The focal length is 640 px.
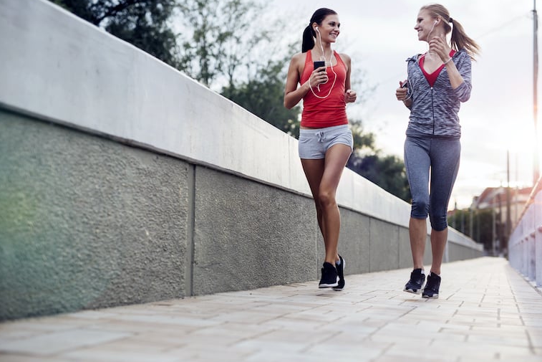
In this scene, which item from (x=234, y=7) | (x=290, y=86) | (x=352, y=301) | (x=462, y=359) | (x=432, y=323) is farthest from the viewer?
(x=234, y=7)

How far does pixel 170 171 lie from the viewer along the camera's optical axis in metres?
3.77

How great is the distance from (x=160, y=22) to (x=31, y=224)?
2329 cm

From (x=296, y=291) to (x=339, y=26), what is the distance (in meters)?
2.09

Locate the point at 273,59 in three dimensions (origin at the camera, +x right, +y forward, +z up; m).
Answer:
(0.11, 31.21, 5.93)

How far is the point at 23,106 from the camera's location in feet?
8.22

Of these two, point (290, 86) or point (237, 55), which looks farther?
point (237, 55)

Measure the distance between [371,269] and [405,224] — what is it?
14.7ft

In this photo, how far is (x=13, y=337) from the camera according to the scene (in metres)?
2.17

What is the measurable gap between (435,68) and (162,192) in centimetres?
244

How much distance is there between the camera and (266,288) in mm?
5153

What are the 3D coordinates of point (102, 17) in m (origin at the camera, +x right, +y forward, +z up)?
(-6.35, 23.92, 6.13)

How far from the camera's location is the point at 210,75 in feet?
100.0

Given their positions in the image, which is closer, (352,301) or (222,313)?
(222,313)

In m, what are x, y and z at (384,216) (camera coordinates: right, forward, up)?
(2.11, 11.79, -0.66)

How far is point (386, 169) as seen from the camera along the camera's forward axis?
44.8 meters

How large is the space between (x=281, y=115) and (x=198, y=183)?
88.5 ft

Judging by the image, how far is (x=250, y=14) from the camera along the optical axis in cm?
3060

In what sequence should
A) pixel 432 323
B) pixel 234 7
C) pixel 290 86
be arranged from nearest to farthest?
1. pixel 432 323
2. pixel 290 86
3. pixel 234 7

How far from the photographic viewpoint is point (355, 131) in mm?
36325

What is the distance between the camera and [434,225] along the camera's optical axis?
196 inches

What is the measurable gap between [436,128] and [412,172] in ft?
1.21

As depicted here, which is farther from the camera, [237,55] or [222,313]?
[237,55]
